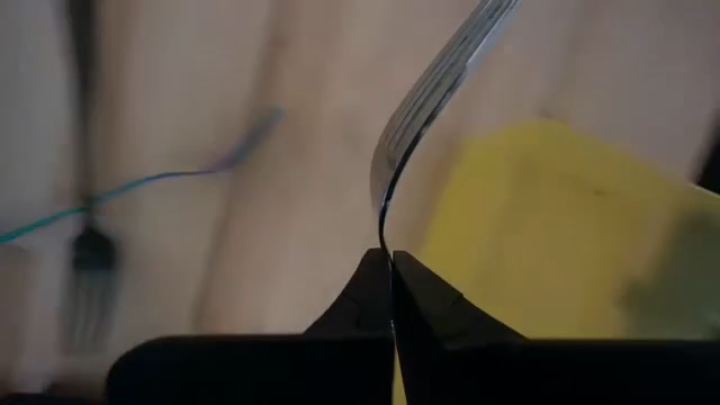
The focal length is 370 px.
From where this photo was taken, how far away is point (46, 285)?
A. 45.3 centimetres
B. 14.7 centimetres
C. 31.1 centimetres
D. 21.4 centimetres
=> D
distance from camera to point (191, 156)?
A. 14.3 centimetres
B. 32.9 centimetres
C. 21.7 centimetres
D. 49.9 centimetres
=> C
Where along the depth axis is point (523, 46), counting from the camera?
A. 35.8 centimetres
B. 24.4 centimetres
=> B
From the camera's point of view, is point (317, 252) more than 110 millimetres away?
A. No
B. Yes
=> B
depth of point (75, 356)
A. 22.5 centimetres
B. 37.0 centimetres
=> A
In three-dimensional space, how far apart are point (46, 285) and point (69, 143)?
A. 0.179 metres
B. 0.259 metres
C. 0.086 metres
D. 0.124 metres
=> C
